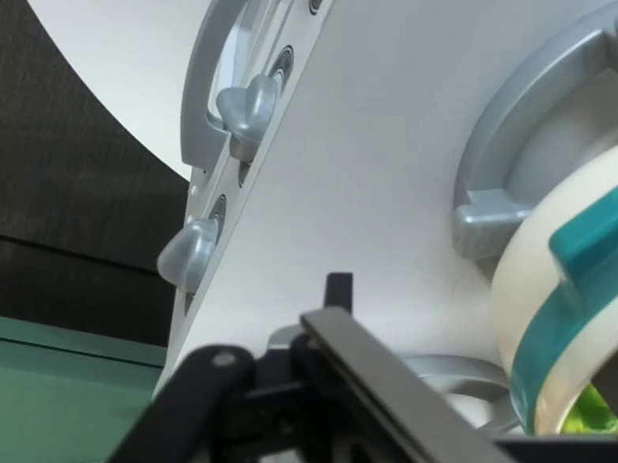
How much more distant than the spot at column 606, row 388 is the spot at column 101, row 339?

1.346 meters

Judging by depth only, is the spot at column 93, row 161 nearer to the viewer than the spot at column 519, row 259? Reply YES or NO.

NO

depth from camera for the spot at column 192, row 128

0.304 meters

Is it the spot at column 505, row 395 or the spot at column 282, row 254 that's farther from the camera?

The spot at column 505, row 395

